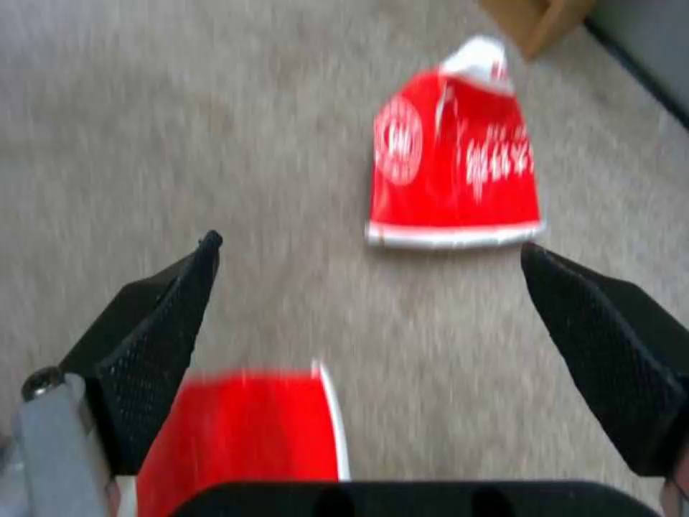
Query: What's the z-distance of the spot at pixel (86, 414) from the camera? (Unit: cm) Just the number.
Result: 6.6
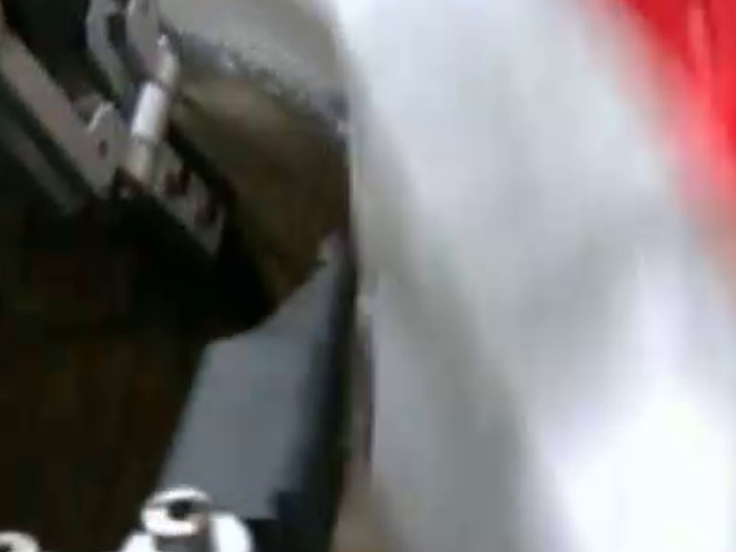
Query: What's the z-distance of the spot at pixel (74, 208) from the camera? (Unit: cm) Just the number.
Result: 18.0
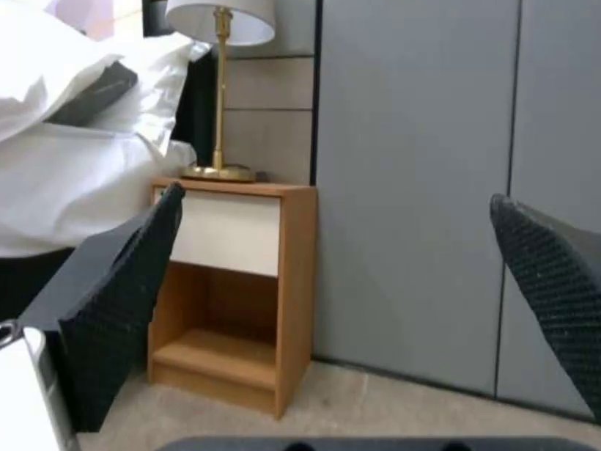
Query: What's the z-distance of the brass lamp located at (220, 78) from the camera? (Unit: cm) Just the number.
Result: 101.7
